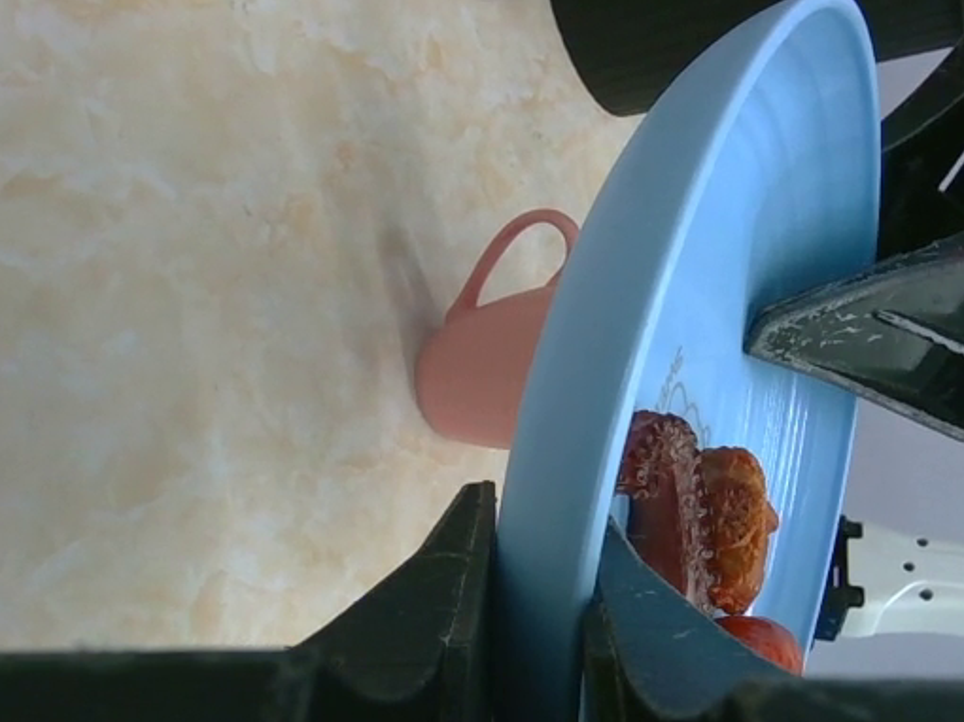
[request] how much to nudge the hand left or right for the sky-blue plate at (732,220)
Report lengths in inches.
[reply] 1.9 to the right
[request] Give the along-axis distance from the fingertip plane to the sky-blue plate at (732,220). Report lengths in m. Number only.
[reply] 0.078
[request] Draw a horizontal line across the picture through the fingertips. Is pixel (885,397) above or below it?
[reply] above
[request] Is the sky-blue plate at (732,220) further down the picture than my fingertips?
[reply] no
